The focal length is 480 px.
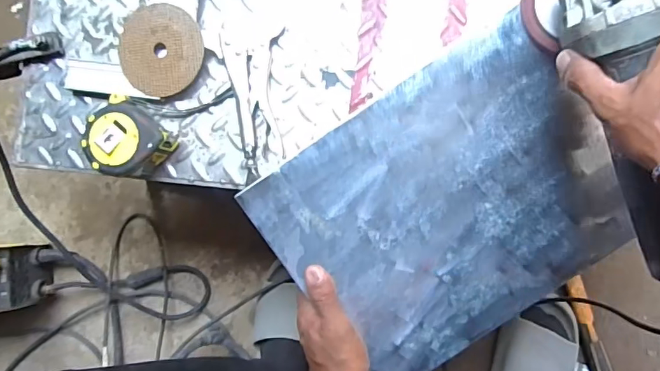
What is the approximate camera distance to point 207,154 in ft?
1.77

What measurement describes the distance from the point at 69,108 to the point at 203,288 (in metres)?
0.39

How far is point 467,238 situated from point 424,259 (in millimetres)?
46

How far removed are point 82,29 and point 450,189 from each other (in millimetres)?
454

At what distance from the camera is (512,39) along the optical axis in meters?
0.45

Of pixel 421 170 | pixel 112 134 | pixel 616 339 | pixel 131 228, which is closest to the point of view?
pixel 421 170

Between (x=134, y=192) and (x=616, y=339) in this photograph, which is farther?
(x=134, y=192)

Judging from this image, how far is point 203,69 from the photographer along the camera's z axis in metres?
0.54

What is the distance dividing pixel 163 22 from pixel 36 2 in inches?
6.66

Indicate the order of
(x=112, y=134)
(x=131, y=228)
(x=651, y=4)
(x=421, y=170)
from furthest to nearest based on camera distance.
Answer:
(x=131, y=228) → (x=112, y=134) → (x=421, y=170) → (x=651, y=4)

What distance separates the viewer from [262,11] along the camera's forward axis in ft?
1.75

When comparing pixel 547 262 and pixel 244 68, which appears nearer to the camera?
pixel 547 262

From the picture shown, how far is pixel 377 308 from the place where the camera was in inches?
18.56

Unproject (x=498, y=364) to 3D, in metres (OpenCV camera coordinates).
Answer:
(0.257, 0.272, 0.722)

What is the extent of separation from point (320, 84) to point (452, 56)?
145mm

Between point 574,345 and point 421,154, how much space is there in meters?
0.45

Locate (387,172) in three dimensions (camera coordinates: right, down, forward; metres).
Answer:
(0.055, -0.013, 0.460)

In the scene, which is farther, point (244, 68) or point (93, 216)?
point (93, 216)

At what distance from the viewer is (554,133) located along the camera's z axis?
45.8 cm

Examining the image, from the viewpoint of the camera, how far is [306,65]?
1.726ft

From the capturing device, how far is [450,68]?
45.0 cm

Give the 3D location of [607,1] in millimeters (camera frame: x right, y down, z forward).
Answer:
(208, -138, 361)

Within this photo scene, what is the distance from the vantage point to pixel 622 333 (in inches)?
29.56
